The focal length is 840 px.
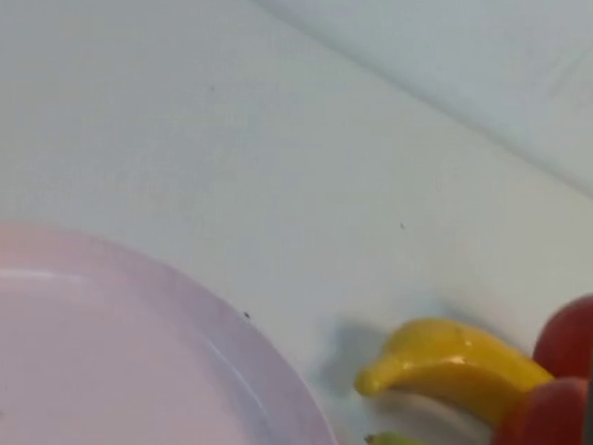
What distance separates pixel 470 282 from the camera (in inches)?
21.08

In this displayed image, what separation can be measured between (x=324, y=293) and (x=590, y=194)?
512mm

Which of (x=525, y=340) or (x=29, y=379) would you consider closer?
(x=29, y=379)

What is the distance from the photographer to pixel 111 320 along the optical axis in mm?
316

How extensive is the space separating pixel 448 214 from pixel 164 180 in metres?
0.253

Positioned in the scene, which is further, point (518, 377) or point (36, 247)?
point (518, 377)

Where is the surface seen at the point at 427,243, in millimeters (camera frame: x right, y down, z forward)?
(85, 14, 542)

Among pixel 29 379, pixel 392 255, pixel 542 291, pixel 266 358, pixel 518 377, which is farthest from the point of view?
pixel 542 291

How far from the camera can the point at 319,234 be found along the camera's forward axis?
1.538ft

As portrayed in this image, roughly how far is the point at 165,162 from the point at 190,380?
5.92 inches

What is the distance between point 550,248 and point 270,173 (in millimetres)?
288

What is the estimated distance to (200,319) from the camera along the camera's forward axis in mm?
331

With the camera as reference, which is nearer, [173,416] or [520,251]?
[173,416]

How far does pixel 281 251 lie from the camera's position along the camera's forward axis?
0.431 metres

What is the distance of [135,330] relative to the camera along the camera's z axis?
0.319 m

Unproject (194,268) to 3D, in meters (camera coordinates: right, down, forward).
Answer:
(-0.045, 0.020, 0.378)

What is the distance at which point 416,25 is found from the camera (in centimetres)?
74.8

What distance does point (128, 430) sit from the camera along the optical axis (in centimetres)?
28.4

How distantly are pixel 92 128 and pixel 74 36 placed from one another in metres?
0.090

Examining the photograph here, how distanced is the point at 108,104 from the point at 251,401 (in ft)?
0.647

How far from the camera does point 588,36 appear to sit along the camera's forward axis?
748 millimetres

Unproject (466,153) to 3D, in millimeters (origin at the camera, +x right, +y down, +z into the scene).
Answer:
(150, -61, 735)

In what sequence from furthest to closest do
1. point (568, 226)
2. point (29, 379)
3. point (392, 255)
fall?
1. point (568, 226)
2. point (392, 255)
3. point (29, 379)
